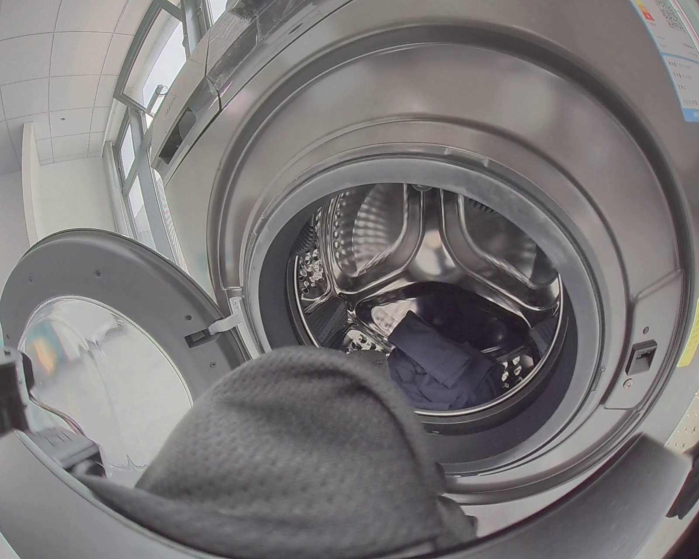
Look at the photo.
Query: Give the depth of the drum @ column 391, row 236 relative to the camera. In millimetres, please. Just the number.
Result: 437
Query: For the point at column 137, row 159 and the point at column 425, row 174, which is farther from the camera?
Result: point at column 137, row 159
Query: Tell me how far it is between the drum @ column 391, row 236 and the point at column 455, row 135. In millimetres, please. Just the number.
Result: 337
